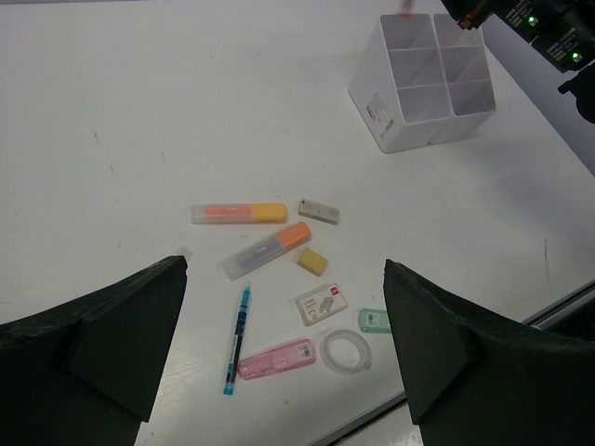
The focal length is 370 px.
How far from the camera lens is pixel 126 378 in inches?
3.95

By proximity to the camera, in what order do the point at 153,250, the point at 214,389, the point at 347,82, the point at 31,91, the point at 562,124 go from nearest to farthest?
the point at 214,389
the point at 153,250
the point at 31,91
the point at 347,82
the point at 562,124

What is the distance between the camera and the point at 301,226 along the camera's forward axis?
0.46 metres

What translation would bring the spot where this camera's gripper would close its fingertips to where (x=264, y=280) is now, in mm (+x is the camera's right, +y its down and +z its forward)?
(-33, 47, 286)

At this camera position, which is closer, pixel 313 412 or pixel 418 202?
pixel 313 412

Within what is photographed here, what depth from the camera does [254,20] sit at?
25.21 inches

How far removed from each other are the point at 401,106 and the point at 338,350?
13.37 inches

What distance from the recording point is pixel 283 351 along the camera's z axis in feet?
1.30

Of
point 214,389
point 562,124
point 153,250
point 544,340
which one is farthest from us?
point 562,124

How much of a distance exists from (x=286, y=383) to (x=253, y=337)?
0.197 ft

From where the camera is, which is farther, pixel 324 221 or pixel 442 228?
pixel 442 228

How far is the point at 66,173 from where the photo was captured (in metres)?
0.43

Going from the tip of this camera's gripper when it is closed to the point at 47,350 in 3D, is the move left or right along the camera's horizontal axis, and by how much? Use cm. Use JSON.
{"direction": "left", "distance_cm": 4.2}

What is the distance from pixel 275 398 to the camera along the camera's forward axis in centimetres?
38.2

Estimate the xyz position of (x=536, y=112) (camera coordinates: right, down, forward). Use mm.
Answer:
(481, -228, 726)

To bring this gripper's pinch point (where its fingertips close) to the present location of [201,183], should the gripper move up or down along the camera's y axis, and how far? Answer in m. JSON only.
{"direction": "up", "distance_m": 0.072}

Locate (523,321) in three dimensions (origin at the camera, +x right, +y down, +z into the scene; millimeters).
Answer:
(313, 132, 499)

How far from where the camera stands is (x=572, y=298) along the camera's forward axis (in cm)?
53.6

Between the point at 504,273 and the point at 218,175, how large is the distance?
43.0 cm

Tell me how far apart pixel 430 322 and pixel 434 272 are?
1.417ft

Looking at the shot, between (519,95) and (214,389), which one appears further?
(519,95)

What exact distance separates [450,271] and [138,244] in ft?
1.33

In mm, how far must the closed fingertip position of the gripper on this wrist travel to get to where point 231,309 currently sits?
281

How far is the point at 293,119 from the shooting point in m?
0.56

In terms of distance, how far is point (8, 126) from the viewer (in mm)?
441

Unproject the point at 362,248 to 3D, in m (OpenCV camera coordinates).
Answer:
(0.086, 0.030, 0.488)

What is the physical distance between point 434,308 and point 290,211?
397 millimetres
